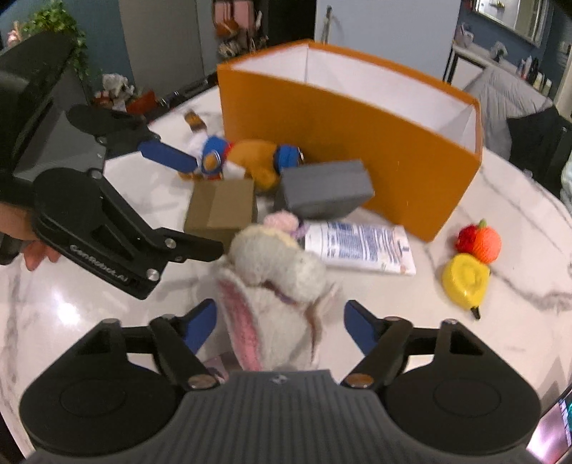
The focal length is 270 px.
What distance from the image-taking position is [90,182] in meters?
0.122

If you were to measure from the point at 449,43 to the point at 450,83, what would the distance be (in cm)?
30.2

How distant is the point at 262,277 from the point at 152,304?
0.127 m

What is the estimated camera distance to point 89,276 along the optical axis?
0.760 feet

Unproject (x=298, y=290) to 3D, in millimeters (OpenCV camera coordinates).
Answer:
(9, 30, 159)

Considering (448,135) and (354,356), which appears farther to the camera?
(448,135)

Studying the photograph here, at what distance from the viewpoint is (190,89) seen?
207.4 cm

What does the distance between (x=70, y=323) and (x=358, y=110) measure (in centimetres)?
34.3

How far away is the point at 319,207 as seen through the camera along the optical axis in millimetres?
213

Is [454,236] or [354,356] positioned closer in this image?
[354,356]

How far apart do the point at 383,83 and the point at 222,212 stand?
0.333 m

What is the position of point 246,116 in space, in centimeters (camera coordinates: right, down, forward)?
(-4.3, -14.7, 29.3)

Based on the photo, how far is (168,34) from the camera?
1.622m

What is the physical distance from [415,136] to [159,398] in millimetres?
236

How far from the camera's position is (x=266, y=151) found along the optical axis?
0.844 feet

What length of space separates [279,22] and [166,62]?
1355 mm

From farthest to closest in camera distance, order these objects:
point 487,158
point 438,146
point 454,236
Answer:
point 487,158 → point 454,236 → point 438,146

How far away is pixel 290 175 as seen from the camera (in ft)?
0.678

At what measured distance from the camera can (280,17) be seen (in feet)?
7.159

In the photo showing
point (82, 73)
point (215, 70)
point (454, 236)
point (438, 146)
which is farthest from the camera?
point (215, 70)

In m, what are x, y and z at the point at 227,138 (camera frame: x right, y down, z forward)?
(-0.076, -0.140, 0.344)

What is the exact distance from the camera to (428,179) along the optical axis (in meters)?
0.212
